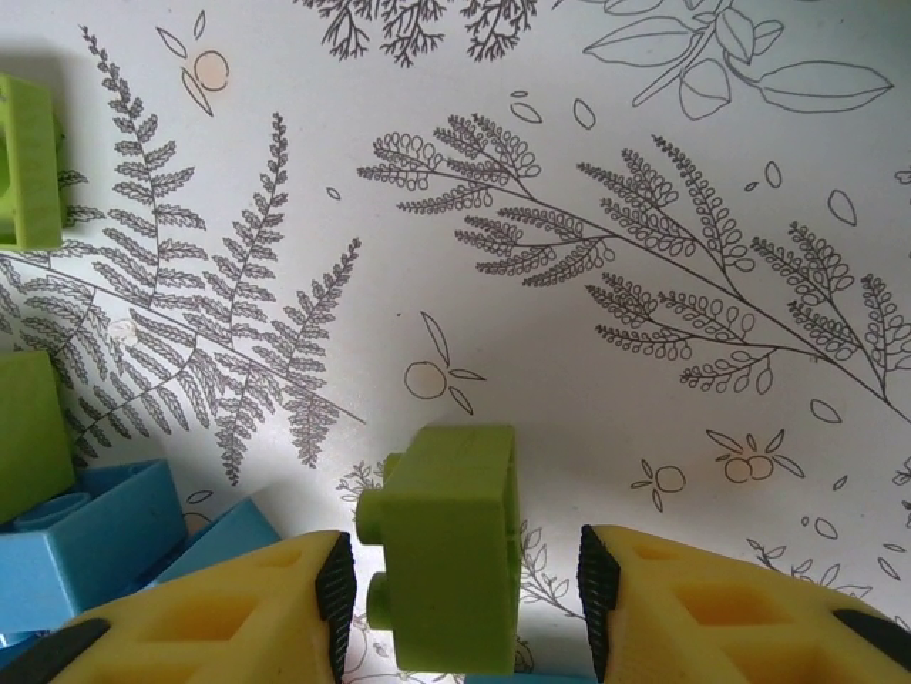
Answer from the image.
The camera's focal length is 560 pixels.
Determine which of the blue brick at (71, 555) and the lime-green brick at (36, 466) is closer to the gripper's fingertips and name it. Return JSON.
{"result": "blue brick"}
right or left: which way should the lime green brick at (33, 207) be moved, in this photo, to come into line with the gripper? Return JSON.
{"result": "right"}
Does the gripper overshoot the lime green brick at (33, 207) with its fingertips when it advances 0.7 in in its pointing direction? Return JSON.
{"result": false}
Quick one: in the image, is the lime green brick at (33, 207) down or up from the blue brick at (71, 555)? Return JSON.
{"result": "up"}
